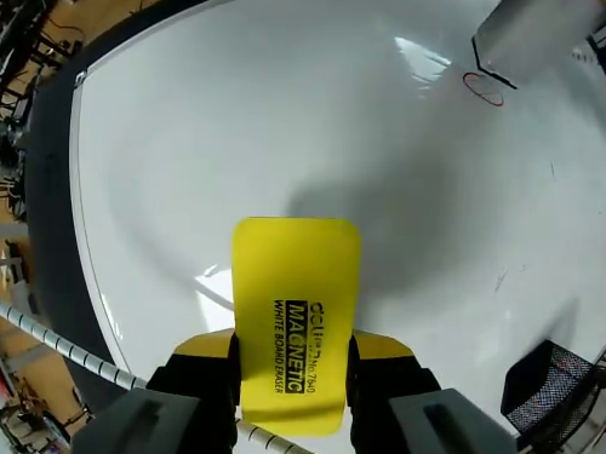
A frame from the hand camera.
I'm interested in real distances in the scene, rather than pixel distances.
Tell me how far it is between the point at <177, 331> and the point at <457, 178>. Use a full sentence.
The distance of the point at <177, 331> from the point at <457, 178> is about 235 millimeters.
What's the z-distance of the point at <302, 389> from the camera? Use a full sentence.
From the lens, the point at <302, 389> is about 90 millimeters away.
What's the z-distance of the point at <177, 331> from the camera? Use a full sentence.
From the lens, the point at <177, 331> is about 166 millimeters away.
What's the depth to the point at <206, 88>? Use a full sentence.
From the look of it, the point at <206, 88> is 162 millimeters from the camera.
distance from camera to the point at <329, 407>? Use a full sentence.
The range from the camera to the point at <329, 407> is 91 millimeters.
